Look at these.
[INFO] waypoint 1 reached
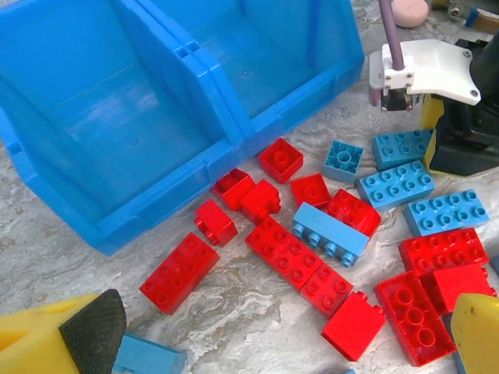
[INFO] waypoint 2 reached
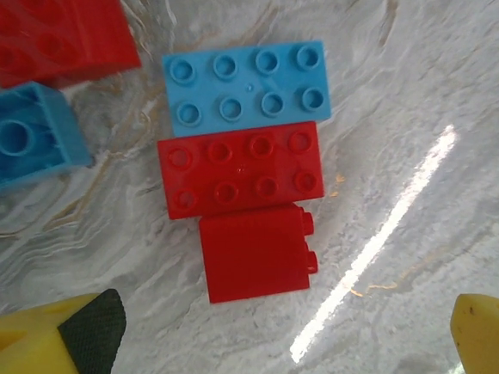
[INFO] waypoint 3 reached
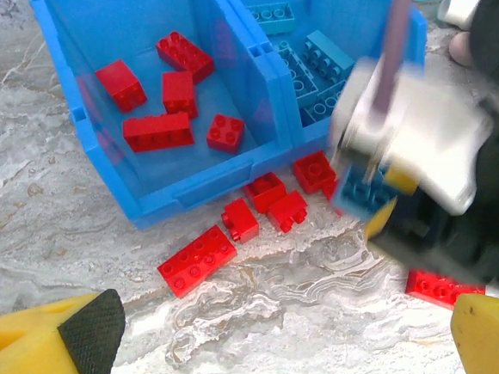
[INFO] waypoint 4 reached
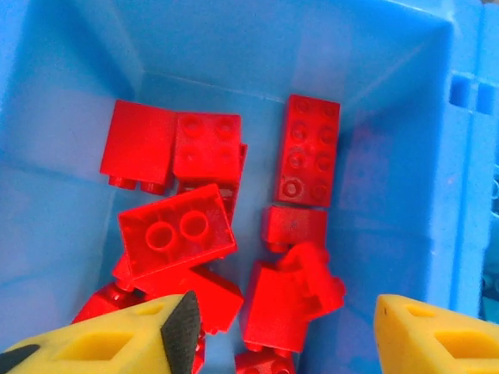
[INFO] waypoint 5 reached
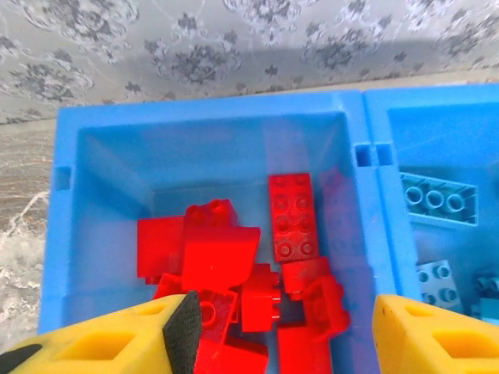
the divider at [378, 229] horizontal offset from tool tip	4.4 centimeters right.
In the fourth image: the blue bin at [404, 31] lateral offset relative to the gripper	4.5 centimeters right.
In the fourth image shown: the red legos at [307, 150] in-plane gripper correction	1.3 centimeters right, 0.7 centimeters up.
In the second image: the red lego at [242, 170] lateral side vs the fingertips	Left.
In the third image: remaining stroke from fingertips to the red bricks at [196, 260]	16.9 centimeters.
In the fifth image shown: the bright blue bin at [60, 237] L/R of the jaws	Left.
